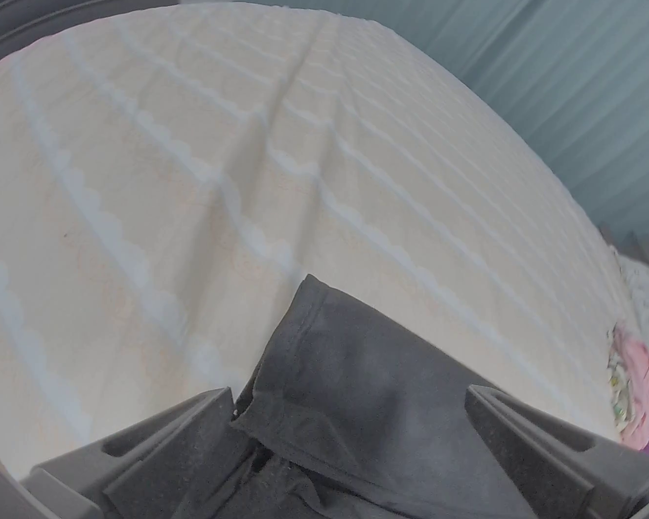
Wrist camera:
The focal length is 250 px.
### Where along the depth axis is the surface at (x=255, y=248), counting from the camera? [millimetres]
165mm from the camera.

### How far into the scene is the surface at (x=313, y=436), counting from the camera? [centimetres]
Approximately 11.3cm.

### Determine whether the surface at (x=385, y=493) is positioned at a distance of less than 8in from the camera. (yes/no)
yes

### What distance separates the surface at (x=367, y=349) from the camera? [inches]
About 6.0in from the camera.

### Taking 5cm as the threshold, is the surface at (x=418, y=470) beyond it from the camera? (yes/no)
yes

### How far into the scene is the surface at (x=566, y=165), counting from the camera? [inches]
That's 39.2in.

